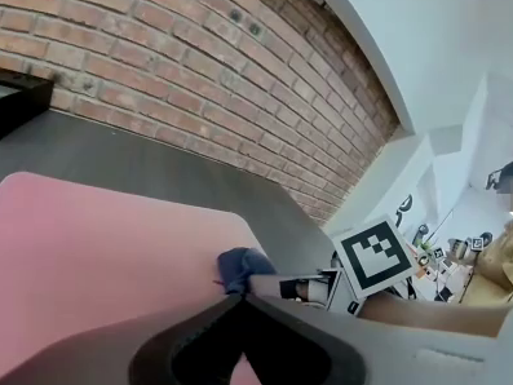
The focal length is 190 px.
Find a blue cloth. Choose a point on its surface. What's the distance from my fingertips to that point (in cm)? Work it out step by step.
Where the fingertips would meet: at (256, 292), depth: about 11.0 cm
Blue cloth: at (238, 264), depth: about 26.9 cm
Forward = object depth - fingertip depth = 26.9 - 11.0 = 15.9 cm
Right of the fingertips: about -1.5 cm
Down from the fingertips: about 3.4 cm
Total distance = sqrt(forward^2 + right^2 + down^2) = sqrt(15.9^2 + (-1.5)^2 + 3.4^2) = 16.3 cm
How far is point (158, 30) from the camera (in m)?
0.39
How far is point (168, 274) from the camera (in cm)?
22.9
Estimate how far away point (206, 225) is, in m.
0.35
